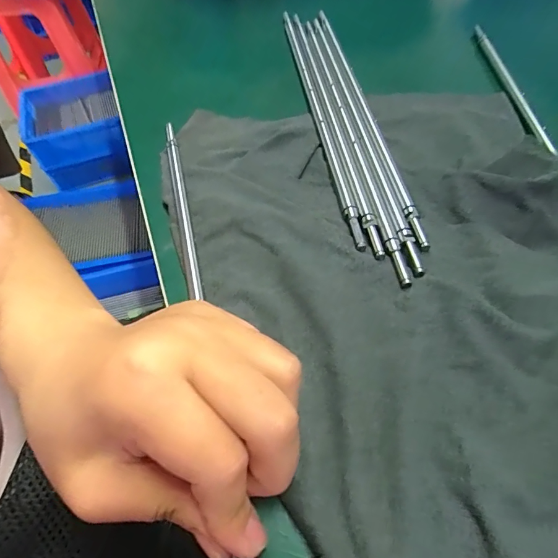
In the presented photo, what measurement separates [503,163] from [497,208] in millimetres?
25

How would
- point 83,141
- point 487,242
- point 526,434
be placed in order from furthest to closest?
1. point 83,141
2. point 487,242
3. point 526,434

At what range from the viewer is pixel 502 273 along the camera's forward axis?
0.631 feet

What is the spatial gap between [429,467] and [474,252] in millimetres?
109

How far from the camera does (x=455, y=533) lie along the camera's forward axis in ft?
0.446

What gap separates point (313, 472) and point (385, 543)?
31 millimetres

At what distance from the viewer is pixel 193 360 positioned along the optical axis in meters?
0.125

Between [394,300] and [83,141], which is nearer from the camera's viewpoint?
[394,300]

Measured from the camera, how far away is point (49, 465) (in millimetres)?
134

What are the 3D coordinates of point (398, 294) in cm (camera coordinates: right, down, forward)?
(5.9, 0.8, 19.1)

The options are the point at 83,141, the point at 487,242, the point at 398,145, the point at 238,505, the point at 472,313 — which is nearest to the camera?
the point at 238,505

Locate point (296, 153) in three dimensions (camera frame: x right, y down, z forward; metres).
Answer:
(0.011, -0.080, 0.249)

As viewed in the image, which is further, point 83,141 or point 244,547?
point 83,141

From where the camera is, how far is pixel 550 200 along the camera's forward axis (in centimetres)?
20.2

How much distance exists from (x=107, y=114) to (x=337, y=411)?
48.89 inches

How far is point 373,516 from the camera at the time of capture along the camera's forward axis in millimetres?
134

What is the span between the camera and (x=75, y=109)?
46.60 inches

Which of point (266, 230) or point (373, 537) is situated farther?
point (266, 230)

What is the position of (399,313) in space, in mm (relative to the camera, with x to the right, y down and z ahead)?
(57, 16, 185)

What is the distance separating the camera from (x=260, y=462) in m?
0.121

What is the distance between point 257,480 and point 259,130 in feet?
0.711

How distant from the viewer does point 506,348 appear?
167 millimetres

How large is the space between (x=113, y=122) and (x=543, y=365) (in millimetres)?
1258
